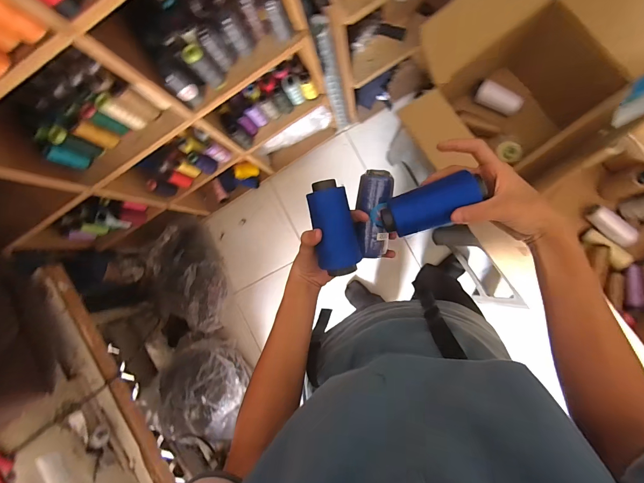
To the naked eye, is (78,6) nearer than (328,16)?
Yes

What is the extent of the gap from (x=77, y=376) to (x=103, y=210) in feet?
1.742

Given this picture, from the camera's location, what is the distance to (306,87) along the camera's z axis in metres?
0.950

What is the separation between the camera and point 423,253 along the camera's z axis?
4.225 ft

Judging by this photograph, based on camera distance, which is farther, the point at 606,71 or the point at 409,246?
the point at 409,246

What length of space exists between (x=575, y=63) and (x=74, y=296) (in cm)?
123.5

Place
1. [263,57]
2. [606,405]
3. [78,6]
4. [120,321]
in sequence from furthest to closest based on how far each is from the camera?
[120,321]
[263,57]
[78,6]
[606,405]

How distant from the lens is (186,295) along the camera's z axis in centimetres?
126.0

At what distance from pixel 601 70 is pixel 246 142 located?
896 mm

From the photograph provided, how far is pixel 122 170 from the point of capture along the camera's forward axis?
0.821 meters

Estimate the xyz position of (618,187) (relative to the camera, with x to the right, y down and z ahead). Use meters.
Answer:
(0.685, -0.125, 0.722)

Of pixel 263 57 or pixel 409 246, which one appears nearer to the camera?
pixel 263 57

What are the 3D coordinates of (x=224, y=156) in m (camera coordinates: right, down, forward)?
(-0.326, -0.283, 1.043)

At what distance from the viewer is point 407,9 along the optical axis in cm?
95.6

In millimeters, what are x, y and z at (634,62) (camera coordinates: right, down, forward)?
(582, -335, 584)

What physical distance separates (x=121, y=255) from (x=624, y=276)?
159.3 cm

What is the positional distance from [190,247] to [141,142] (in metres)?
0.582

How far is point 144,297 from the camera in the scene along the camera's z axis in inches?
55.11

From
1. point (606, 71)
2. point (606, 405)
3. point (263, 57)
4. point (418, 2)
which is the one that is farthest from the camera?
point (418, 2)

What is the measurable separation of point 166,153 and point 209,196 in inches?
14.07

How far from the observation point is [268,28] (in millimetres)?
717

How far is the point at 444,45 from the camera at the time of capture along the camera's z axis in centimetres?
61.0

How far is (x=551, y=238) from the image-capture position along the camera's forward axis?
0.339 metres
